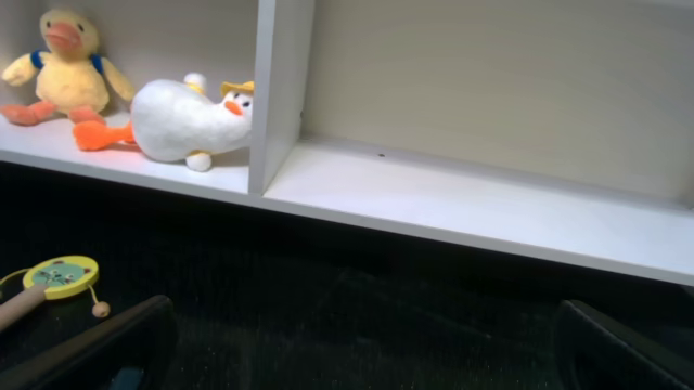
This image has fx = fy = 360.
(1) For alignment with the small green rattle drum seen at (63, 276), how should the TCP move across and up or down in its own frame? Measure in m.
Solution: In the tool frame, pointing the fingers straight at the small green rattle drum seen at (63, 276) calls for a shift of 0.237 meters to the left and 0.122 meters down.
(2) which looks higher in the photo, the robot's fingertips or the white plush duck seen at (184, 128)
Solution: The white plush duck seen at (184, 128) is higher in the photo.
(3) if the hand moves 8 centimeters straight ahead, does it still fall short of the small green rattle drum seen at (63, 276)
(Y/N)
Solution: Y
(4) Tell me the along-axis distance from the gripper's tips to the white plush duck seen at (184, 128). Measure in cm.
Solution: Approx. 23.0 centimeters.
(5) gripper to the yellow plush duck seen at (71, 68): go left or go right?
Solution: Left, judging by the image.
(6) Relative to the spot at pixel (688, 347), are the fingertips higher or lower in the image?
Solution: The fingertips are higher in the image.
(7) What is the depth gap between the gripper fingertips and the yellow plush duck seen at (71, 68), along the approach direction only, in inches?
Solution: It's 12.5 inches.
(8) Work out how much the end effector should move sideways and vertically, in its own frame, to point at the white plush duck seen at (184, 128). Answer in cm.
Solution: The alignment correction needed for the white plush duck seen at (184, 128) in gripper coordinates is 14.7 centimeters to the left and 2.0 centimeters down.
